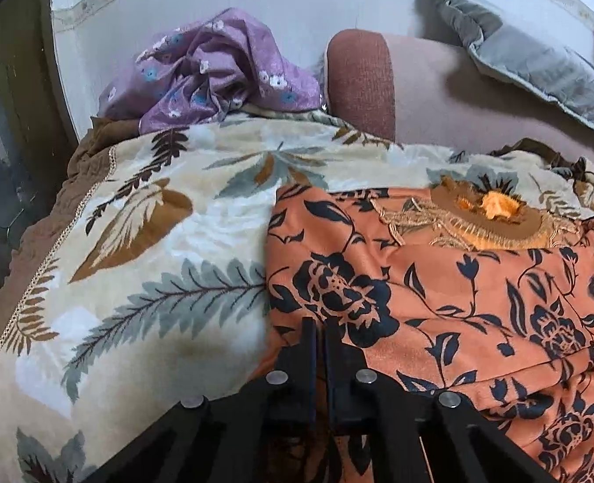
depth from camera for the point at (148, 123)
A: 74.7 centimeters
B: 17.6 centimeters
C: 153.8 centimeters
D: 36.2 centimeters
=> D
Which is nearer to the camera, would you say: the point at (465, 266) or the point at (289, 407)?
A: the point at (289, 407)
B: the point at (465, 266)
=> A
distance camera the point at (261, 261)
A: 12.9 centimeters
B: 7.8 centimeters
C: 21.5 centimeters
=> C
Distance of the point at (236, 266) from the lens?
A: 4.9 centimeters
B: 10.1 centimeters
C: 21.0 centimeters
D: 2.4 centimeters
=> C
Measure the point at (465, 266) to the point at (148, 123), straight line.
A: 46.4 centimeters
B: 21.2 centimeters
C: 101.7 centimeters
=> A
depth from camera for the point at (100, 267)
A: 2.4 centimeters
B: 21.9 centimeters
C: 5.1 centimeters
D: 10.5 centimeters
=> B
So how far away from us is the point at (177, 287) in this picture?
A: 3.2 centimeters
B: 5.9 centimeters
C: 10.7 centimeters
D: 19.4 centimeters
=> D
